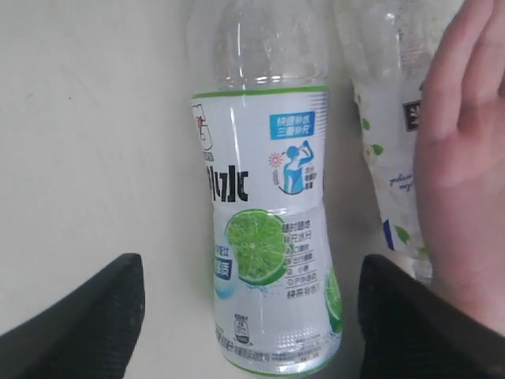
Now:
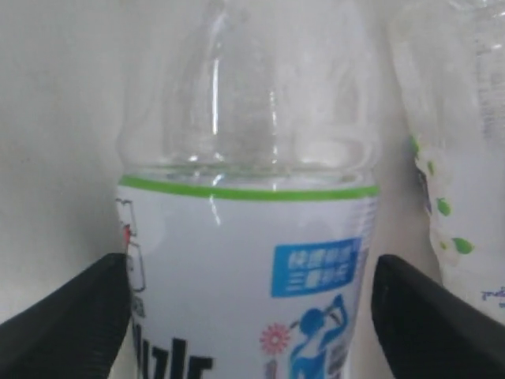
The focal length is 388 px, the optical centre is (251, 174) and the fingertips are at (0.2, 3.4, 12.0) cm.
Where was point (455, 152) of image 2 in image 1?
[371, 86]
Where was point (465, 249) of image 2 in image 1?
[379, 152]
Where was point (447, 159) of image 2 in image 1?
[366, 90]
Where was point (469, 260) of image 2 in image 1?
[381, 158]
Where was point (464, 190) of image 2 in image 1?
[377, 111]
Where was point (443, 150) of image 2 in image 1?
[363, 84]
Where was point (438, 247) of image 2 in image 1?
[366, 155]
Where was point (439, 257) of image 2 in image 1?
[368, 163]
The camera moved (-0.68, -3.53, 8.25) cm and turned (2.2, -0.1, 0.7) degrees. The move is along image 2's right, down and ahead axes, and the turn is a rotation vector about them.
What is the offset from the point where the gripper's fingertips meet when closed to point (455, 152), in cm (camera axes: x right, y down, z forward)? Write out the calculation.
In image 1: (371, 86)
Lens distortion: small
Corrected for the turn = (371, 86) rotated by (-2.2, 0.1, -0.7) degrees = (370, 100)
Parallax in x = 370 − 455 = -85 px
Pixels from centre = 370 − 251 = 119 px
Depth = (focal length × move right − pixels from centre × move ahead) ÷ parallax = (388 × (-0.68) − 119 × 8.25) ÷ (-85) = (-263.84 − 981.75) ÷ (-85) = -1245.59 ÷ (-85) = 14.7 cm
Right of the camera = (x − centre x) × depth ÷ focal length = (455 − 251) × 14.7 ÷ 388 = 7.7 cm
Down from the camera = (y − centre y) × depth ÷ focal length = (152 − 174) × 14.7 ÷ 388 = -0.8 cm
From the fingertips = (right, down, depth) − fingertips = (7.7, -0.8, 14.7) − (0.2, 3.4, 12.0) = (7.5, -4.2, 2.7) cm
Between the fingers? no
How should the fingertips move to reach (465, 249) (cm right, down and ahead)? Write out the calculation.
In image 1: (379, 152)
Lens distortion: small
Corrected for the turn = (379, 152) rotated by (-2.2, 0.1, -0.7) degrees = (379, 165)
Parallax in x = 379 − 465 = -86 px
Pixels from centre = 379 − 251 = 128 px
Depth = (focal length × move right − pixels from centre × move ahead) ÷ parallax = (388 × (-0.68) − 128 × 8.25) ÷ (-86) = (-263.84 − 1056) ÷ (-86) = -1319.84 ÷ (-86) = 15.3 cm
Right of the camera = (x − centre x) × depth ÷ focal length = (465 − 251) × 15.3 ÷ 388 = 8.4 cm
Down from the camera = (y − centre y) × depth ÷ focal length = (249 − 174) × 15.3 ÷ 388 = 3.0 cm
From the fingertips = (right, down, depth) − fingertips = (8.4, 3.0, 15.3) − (0.2, 3.4, 12.0) = (8.2, -0.4, 3.3) cm
Between the fingers? no
